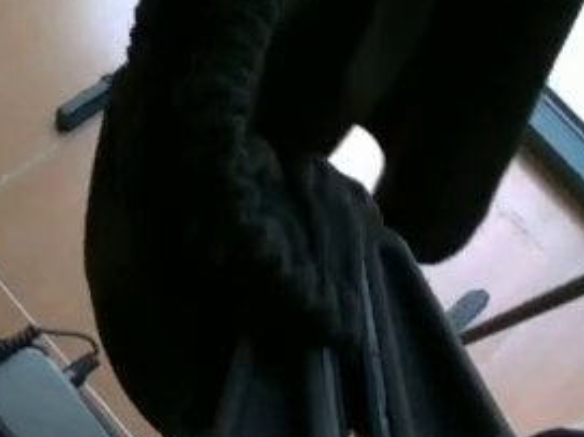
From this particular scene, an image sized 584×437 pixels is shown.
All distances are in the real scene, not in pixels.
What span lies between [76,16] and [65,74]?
0.13 metres

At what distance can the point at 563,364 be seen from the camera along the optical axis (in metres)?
1.32

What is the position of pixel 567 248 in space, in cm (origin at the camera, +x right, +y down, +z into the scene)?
(55.4, 6.3, 140.5)

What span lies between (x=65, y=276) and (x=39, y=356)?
0.32 metres

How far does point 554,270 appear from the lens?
1381mm

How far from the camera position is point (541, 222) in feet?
4.63

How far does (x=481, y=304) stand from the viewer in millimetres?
1290

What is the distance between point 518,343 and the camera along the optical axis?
51.94 inches

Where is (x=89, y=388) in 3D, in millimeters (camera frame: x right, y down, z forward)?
(-337, 285, 1135)

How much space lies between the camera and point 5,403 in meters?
0.86

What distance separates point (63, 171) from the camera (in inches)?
49.51

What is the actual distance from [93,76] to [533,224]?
907 mm

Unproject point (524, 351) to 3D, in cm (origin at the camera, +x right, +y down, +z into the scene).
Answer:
(44.3, 25.6, 131.4)

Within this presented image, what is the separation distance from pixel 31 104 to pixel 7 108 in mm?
42

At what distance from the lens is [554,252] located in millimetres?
1394

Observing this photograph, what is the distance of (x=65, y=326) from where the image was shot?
3.829 feet
